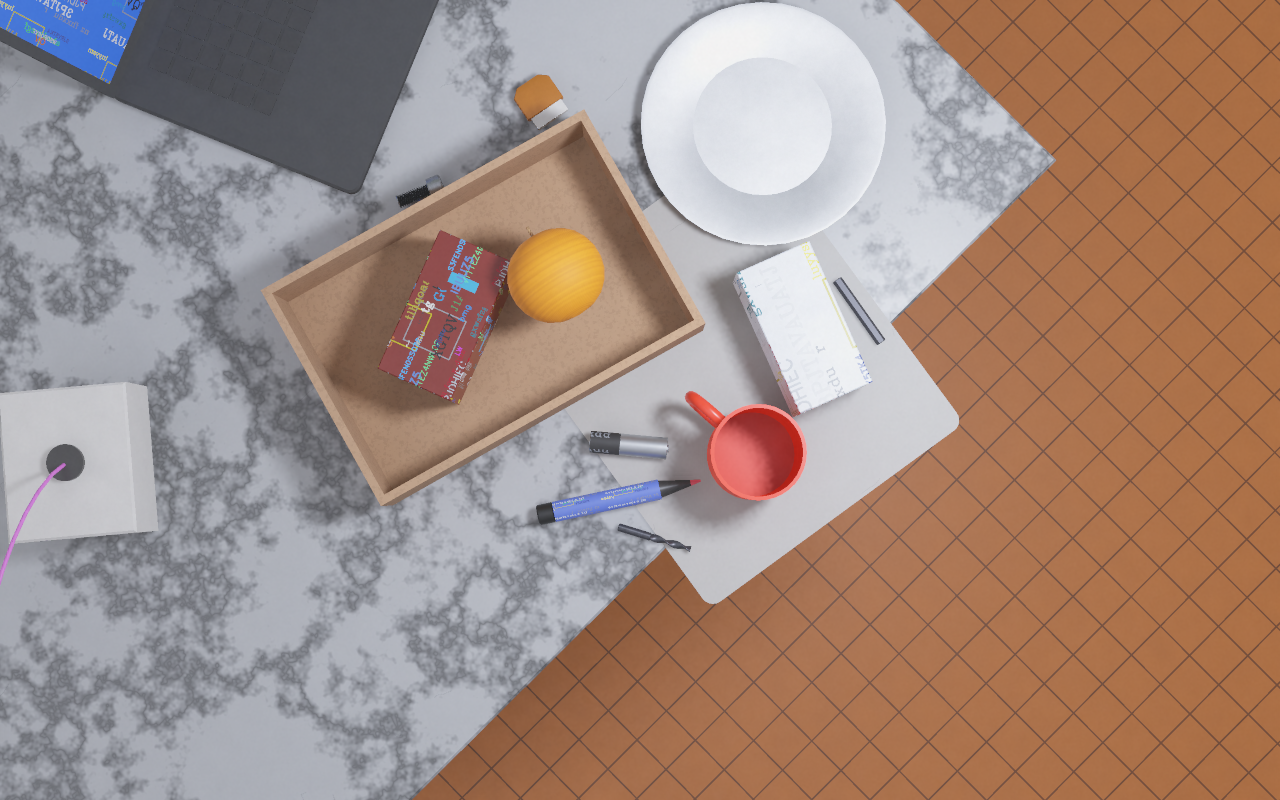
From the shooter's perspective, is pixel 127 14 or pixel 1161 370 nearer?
pixel 127 14

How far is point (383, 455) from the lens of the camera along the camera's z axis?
1.65m

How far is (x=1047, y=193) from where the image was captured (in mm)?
2615

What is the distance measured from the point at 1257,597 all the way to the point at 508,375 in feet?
4.41

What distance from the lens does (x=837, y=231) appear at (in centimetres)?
166.6

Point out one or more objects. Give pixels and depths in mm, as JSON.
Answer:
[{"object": "bolt", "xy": [421, 191], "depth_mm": 1655}]

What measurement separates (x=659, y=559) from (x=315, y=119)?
3.537 feet

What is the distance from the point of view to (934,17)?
103.42 inches

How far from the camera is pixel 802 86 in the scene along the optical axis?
1.67m

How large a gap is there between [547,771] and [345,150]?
1.16 m

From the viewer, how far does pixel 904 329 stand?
2607mm

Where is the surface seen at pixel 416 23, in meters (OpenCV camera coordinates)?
(-0.189, -0.319, 1.663)

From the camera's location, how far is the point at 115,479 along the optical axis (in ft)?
5.20

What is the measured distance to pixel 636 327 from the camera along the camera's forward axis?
1.66 m

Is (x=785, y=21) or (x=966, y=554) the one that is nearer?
(x=785, y=21)

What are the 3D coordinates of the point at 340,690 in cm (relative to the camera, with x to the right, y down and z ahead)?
(-25.1, 24.4, 164.9)

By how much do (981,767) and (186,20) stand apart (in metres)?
1.48

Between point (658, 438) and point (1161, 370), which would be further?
point (1161, 370)
